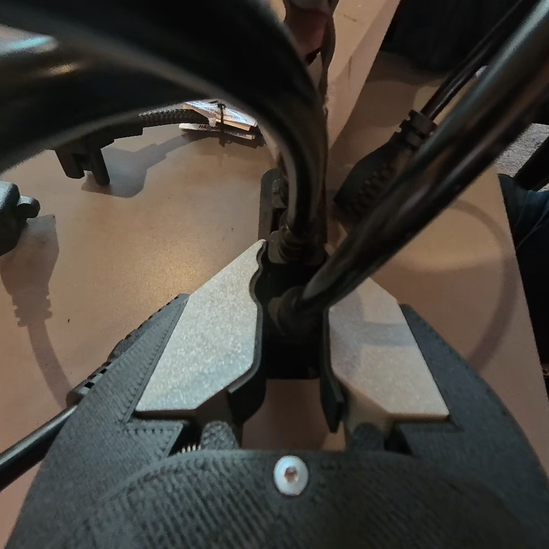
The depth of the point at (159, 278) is 7.0 in.
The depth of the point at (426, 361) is 2.9 in.
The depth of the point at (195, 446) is 2.6 in.
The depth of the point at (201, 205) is 7.6 in.
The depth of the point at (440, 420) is 2.4 in.
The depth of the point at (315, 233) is 3.8 in.
